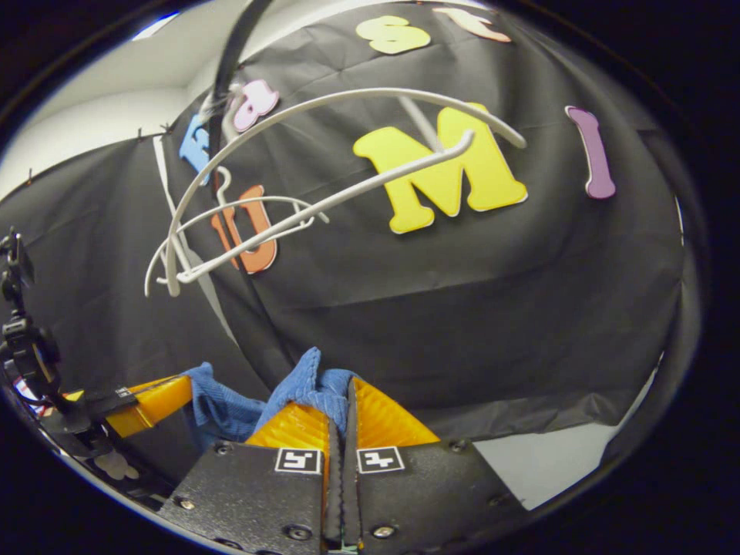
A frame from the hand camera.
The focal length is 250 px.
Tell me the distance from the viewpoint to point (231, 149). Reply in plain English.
The camera's distance to point (231, 149) comes out to 16.4 cm.
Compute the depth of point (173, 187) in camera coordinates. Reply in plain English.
Relative to the camera, point (173, 187) sits at a depth of 80.6 cm.
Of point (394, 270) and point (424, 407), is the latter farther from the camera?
yes
